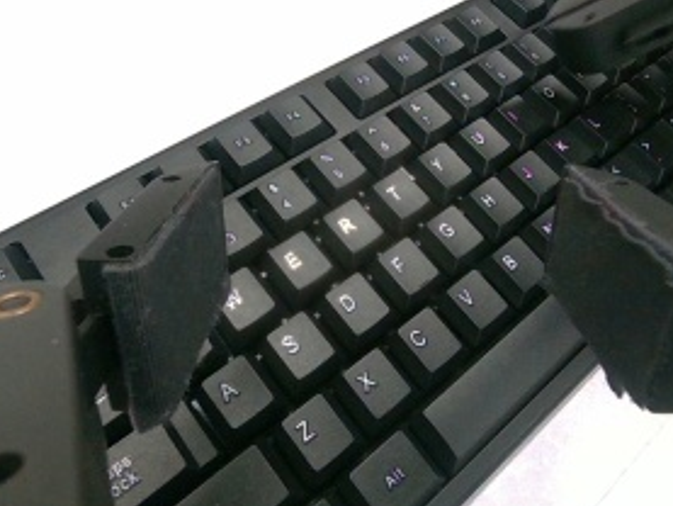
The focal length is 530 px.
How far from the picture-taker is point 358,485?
0.122 m

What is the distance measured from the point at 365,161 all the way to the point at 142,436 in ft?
0.328

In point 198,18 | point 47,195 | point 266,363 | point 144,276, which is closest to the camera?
point 144,276

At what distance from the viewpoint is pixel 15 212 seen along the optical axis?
162 millimetres

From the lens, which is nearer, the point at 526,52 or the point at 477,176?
the point at 477,176

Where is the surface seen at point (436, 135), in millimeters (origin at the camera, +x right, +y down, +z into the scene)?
(33, -39, 172)

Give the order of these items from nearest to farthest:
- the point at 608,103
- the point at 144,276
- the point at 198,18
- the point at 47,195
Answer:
the point at 144,276 → the point at 47,195 → the point at 608,103 → the point at 198,18

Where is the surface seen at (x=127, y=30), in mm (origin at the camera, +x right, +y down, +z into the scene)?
(-80, -85, 203)

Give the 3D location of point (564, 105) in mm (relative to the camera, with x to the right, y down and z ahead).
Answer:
(81, -52, 183)

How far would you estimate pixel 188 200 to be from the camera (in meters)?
0.094

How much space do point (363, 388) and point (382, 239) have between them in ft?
0.142

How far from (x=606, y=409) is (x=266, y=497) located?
4.10 inches

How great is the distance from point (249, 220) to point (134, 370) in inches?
2.92

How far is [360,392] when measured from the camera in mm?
131

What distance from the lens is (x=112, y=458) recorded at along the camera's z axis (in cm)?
11.8

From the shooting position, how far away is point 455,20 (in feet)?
0.644

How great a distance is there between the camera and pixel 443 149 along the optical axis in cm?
16.7

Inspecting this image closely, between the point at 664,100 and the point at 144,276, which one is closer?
the point at 144,276

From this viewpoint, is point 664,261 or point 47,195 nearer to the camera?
point 664,261

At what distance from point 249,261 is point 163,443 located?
0.166ft

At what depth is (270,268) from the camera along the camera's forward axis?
144 millimetres

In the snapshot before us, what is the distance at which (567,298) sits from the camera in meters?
0.103

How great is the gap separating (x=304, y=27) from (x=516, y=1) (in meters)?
0.085
